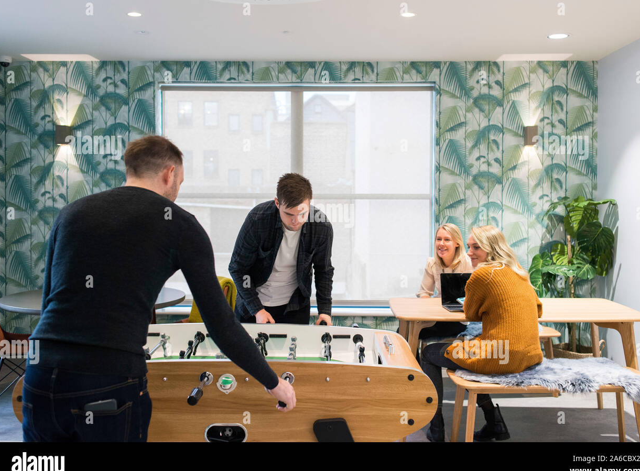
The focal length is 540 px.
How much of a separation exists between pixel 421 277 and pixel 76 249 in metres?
3.94

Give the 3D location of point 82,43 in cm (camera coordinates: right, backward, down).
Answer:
(-188, -433, -152)

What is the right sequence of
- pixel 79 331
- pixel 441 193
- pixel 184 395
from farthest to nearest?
pixel 441 193 > pixel 184 395 > pixel 79 331

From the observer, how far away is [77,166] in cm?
502

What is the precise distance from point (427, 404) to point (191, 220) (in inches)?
39.0

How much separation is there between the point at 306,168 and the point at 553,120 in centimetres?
228

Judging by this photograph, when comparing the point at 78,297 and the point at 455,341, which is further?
the point at 455,341

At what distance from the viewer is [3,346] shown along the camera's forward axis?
3669mm

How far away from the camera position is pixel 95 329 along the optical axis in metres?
1.40

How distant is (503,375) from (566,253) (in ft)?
7.48

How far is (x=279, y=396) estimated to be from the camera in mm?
1624

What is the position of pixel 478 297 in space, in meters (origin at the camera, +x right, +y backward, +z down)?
(0.84, -2.88, 0.33)

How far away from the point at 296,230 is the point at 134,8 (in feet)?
6.14

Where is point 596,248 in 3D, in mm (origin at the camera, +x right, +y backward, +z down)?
(2273, -4455, 108)

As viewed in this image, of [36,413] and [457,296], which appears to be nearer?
[36,413]

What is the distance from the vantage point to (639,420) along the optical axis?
2.89m

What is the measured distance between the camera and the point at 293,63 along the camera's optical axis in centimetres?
492

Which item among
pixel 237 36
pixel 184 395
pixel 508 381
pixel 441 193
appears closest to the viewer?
pixel 184 395

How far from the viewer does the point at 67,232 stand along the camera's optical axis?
145 centimetres

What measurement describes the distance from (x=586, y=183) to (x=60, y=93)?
15.9ft

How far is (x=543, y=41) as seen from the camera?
4.18m

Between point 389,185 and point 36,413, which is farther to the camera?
point 389,185

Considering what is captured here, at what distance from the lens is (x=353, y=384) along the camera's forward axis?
5.96ft
